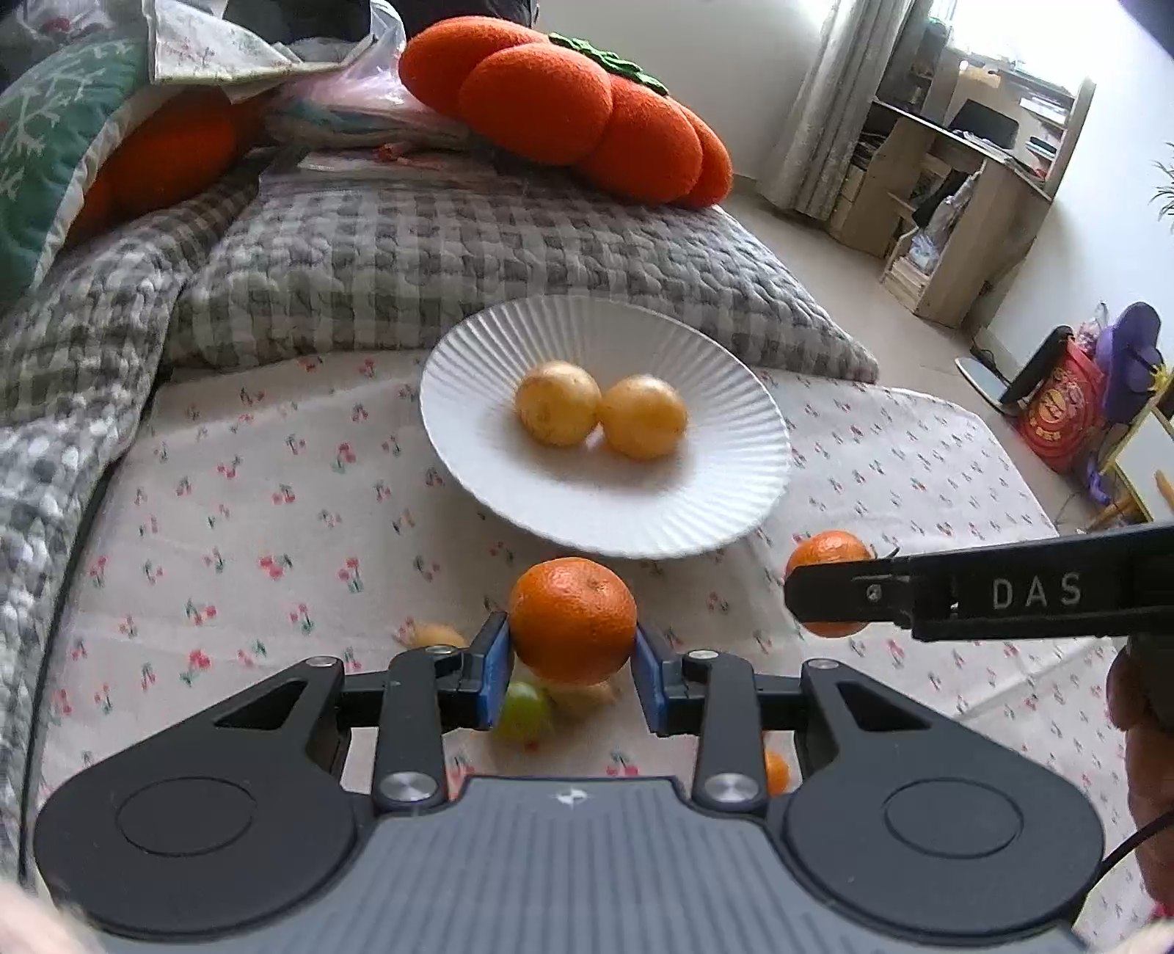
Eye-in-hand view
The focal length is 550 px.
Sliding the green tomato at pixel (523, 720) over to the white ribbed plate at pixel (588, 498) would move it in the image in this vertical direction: up.
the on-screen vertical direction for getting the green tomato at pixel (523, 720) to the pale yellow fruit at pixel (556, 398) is up
